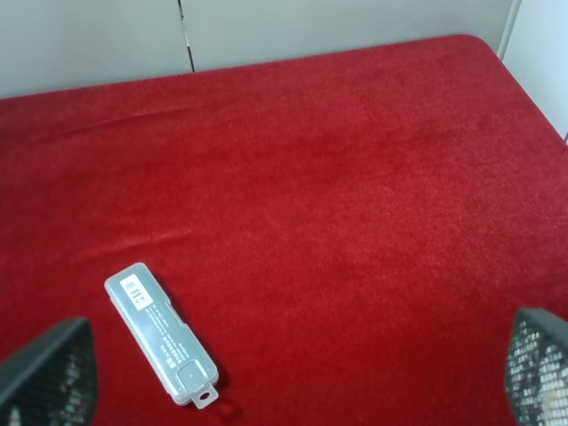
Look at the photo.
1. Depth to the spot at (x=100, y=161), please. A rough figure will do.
551 mm
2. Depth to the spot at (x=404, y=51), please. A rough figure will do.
667 mm
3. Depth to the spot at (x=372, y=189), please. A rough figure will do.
518 mm
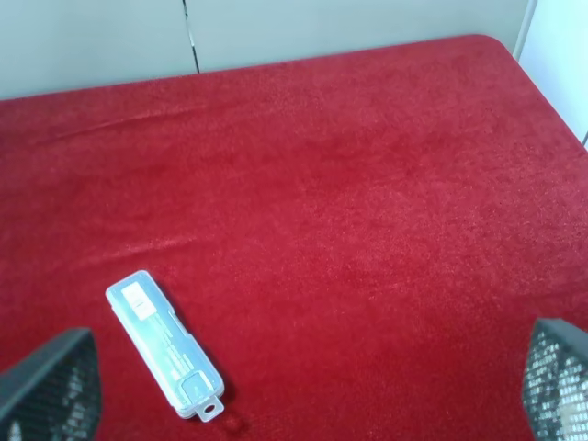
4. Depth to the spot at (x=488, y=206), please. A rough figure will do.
506 mm
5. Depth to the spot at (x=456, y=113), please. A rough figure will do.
592 mm
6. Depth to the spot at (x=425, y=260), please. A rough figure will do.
469 mm
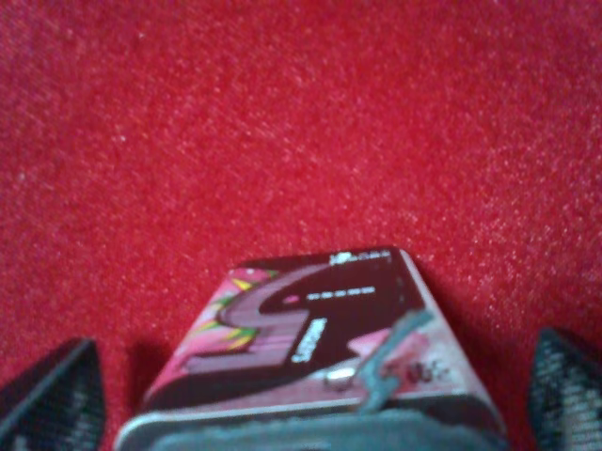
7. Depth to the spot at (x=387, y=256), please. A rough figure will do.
124 mm
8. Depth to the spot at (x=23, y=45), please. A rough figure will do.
123 mm
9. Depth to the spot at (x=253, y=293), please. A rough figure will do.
111 mm
